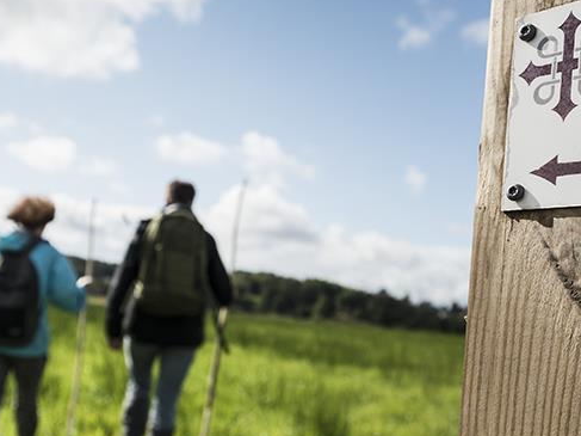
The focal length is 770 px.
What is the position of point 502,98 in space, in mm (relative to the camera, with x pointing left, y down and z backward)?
(-315, -179, -1123)

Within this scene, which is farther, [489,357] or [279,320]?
[279,320]

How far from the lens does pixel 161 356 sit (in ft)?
16.8

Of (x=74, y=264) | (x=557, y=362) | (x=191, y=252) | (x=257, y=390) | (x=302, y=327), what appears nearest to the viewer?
(x=557, y=362)

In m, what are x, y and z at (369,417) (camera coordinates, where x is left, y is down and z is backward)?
(-0.80, 1.95, -8.01)

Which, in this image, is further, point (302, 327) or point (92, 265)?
point (302, 327)

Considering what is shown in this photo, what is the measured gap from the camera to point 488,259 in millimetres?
1125

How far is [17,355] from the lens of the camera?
5.24 meters

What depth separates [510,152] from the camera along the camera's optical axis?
1.10 meters

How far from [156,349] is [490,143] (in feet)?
14.1

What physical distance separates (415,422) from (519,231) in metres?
7.26

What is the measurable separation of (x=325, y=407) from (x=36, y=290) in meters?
3.13

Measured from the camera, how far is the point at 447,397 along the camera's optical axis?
10.6 meters

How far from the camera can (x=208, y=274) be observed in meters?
5.30

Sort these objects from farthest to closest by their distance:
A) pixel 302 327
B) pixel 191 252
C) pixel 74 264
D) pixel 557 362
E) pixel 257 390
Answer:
1. pixel 302 327
2. pixel 257 390
3. pixel 74 264
4. pixel 191 252
5. pixel 557 362

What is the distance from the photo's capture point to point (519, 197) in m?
1.08

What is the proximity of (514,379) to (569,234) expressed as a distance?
21cm

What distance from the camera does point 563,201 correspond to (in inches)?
40.6

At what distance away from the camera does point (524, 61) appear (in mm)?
1096

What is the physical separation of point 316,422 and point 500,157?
6121mm

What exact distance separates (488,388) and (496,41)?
0.51 m

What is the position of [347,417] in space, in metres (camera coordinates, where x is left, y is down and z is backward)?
(-0.54, 1.81, -7.44)
